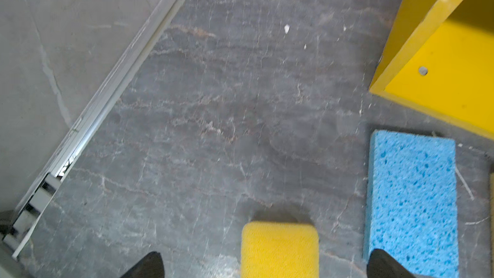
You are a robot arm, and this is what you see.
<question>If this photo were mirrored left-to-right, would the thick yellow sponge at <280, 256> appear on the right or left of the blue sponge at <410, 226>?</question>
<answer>right</answer>
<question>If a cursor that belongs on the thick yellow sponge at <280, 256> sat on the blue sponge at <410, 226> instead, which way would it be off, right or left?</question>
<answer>right</answer>
